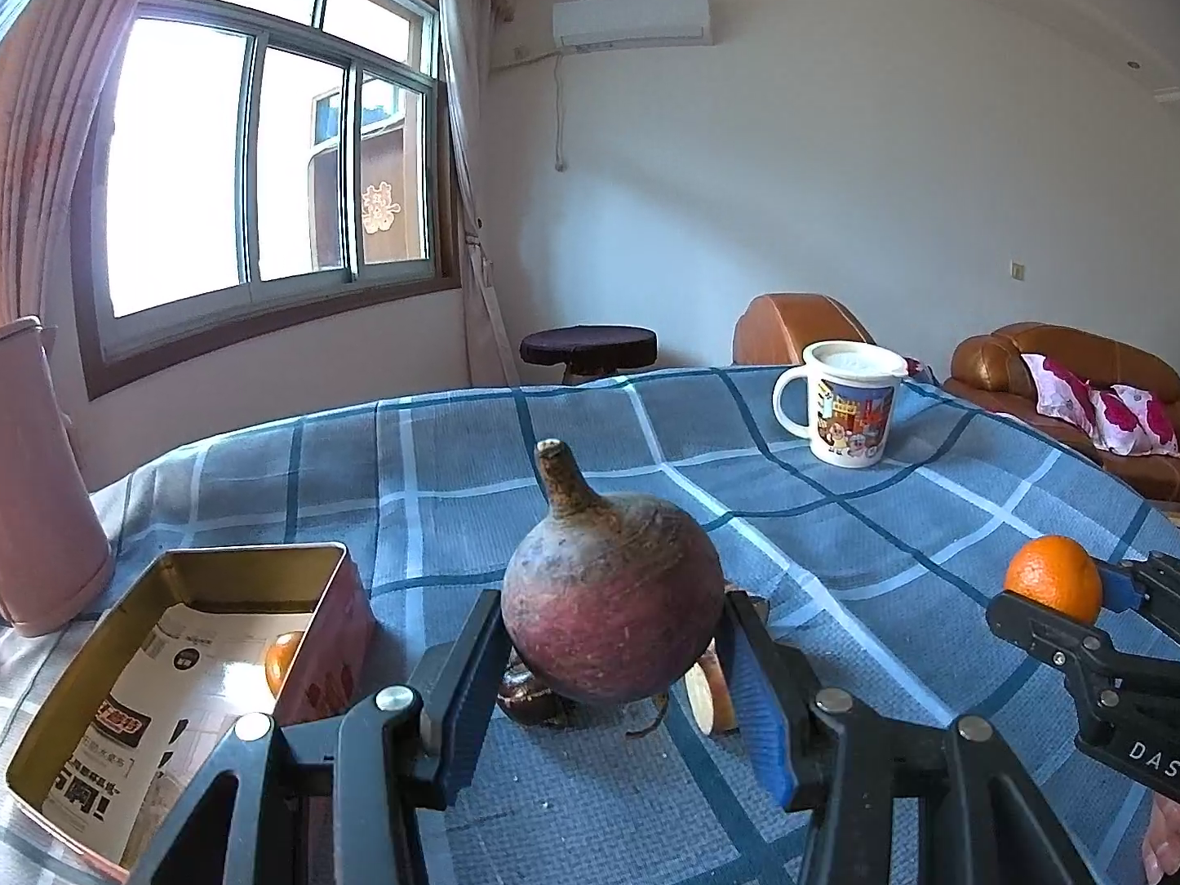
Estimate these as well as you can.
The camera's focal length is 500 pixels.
In the real world, how wide is the beet at (611, 596)? 45 millimeters
Estimate the distance from the camera to the beet at (611, 596). 90 millimeters
Find the distance between the white mug and the camera. 379 millimeters
